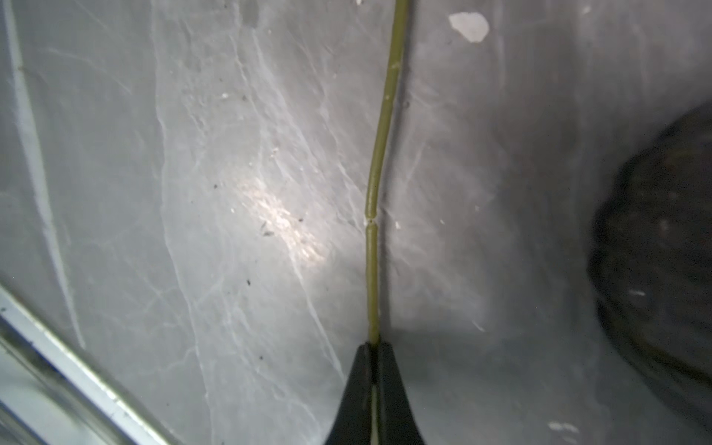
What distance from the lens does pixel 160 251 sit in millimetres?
98

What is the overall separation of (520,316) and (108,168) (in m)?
0.165

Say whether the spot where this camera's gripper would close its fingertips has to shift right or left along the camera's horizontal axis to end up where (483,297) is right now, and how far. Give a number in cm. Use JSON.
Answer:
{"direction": "right", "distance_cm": 4.3}

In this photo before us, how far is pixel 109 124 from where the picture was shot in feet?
0.304

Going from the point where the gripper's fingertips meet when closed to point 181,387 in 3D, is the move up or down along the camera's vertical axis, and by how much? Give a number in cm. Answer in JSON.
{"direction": "down", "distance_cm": 1.7}

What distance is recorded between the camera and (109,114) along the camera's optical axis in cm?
9.2

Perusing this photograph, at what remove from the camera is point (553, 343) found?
9.7cm

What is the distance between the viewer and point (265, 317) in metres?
0.100

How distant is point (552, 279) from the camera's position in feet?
0.309

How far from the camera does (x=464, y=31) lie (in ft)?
0.280

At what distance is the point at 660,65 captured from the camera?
0.277ft

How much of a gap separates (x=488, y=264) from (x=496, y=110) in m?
0.052

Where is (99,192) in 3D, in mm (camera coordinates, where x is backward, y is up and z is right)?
(-96, 8, -105)

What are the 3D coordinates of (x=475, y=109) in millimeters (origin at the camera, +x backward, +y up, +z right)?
(-88, 34, 36)

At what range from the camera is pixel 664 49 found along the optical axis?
84 mm

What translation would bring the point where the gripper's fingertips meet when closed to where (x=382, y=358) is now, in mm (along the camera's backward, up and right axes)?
(12, 6, 4)

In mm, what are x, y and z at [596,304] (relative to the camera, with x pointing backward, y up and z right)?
(-95, -32, 85)

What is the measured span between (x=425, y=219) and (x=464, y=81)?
1.85 inches

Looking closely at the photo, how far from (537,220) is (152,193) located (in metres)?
0.145

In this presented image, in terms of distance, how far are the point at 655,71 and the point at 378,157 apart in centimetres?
9.8

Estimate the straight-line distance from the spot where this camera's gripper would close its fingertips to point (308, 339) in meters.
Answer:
0.025

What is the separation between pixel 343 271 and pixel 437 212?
41mm
